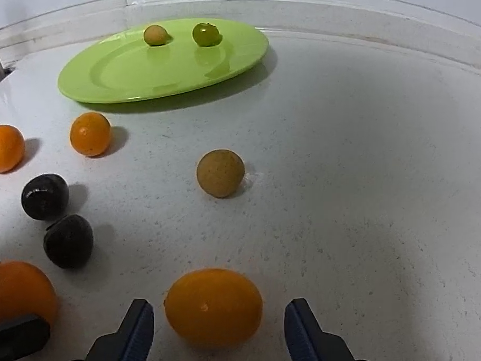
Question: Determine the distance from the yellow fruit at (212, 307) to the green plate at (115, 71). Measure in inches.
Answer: 11.4 in

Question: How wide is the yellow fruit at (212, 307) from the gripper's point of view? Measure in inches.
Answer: 1.5 in

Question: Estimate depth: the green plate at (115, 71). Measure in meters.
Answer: 0.308 m

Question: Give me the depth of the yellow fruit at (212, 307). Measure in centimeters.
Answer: 11.3 cm

